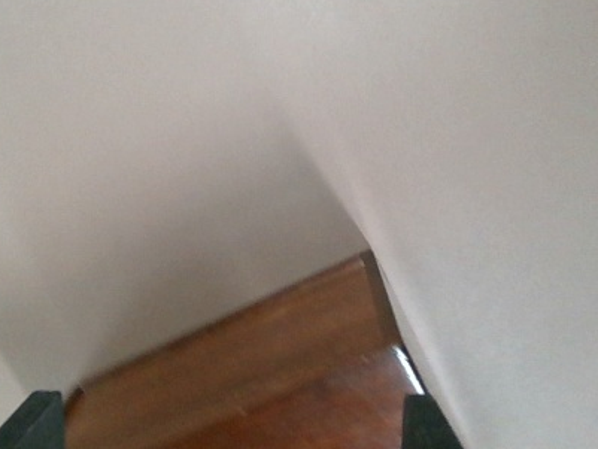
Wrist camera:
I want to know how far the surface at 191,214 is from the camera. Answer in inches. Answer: Around 22.3 inches.
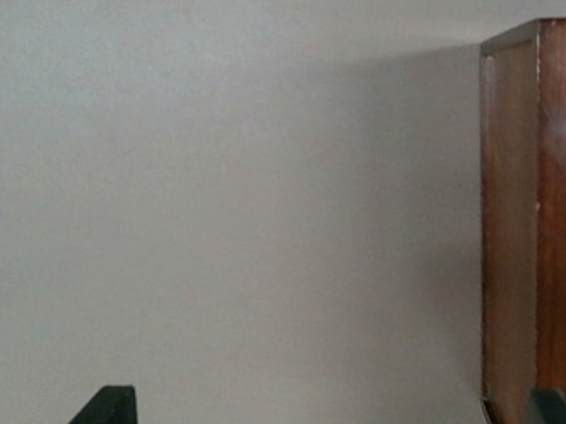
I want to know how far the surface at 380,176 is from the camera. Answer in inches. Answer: Around 24.0 inches.
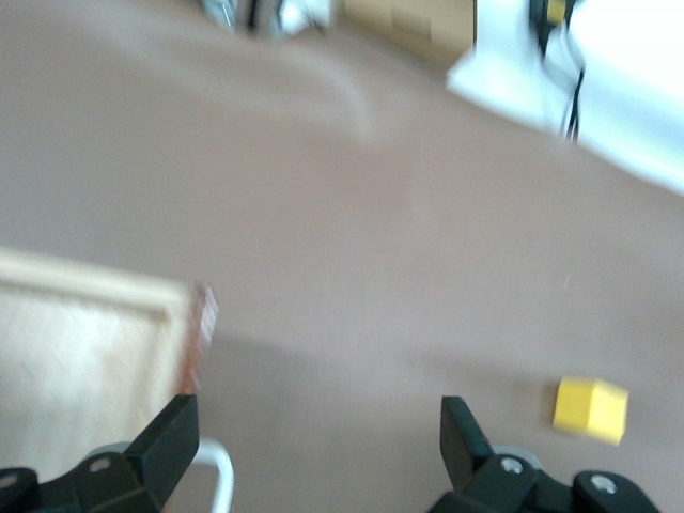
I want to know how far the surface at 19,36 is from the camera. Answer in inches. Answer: Around 14.7 inches.
